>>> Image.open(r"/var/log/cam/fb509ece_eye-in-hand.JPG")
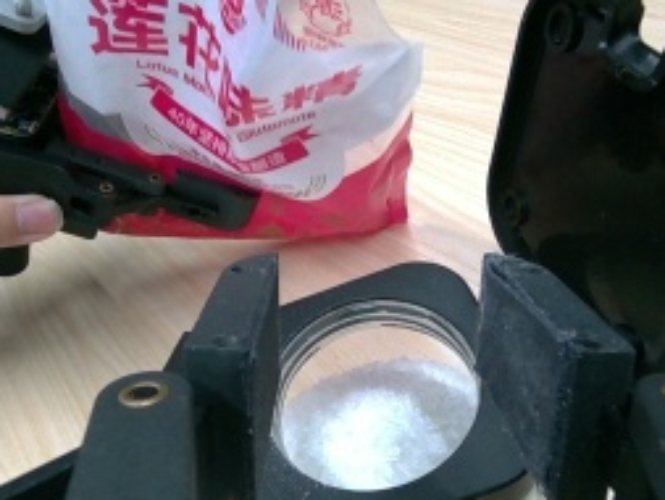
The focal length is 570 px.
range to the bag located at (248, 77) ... 7.1 inches.
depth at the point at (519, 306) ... 3.4 inches.
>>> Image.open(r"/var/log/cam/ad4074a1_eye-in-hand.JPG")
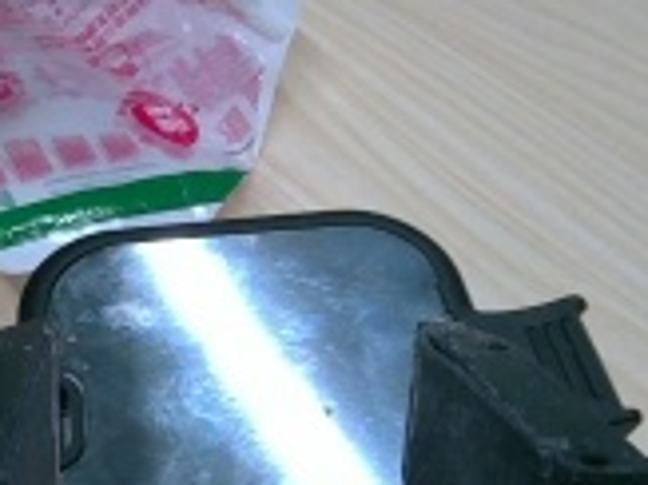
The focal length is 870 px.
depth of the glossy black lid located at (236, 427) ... 5.1 inches.
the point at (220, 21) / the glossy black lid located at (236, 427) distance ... 7.2 inches.
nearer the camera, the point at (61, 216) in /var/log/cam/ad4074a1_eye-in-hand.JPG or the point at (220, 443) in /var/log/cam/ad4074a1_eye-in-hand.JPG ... The point at (220, 443) in /var/log/cam/ad4074a1_eye-in-hand.JPG.
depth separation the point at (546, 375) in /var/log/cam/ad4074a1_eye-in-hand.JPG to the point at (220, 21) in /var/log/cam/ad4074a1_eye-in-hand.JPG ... 7.6 inches.
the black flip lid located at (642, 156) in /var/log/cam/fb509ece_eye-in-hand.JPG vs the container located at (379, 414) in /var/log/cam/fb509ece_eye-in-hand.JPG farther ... The container.
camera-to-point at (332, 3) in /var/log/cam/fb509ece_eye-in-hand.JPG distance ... 7.0 inches.
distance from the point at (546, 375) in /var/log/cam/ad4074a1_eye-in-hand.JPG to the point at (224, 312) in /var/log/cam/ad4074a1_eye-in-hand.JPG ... 2.6 inches.
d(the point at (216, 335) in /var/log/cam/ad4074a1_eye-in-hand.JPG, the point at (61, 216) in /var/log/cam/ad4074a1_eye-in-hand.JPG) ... 3.5 inches.
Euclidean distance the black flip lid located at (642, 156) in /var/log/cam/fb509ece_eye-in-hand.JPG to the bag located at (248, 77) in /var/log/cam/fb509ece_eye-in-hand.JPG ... 4.6 inches.
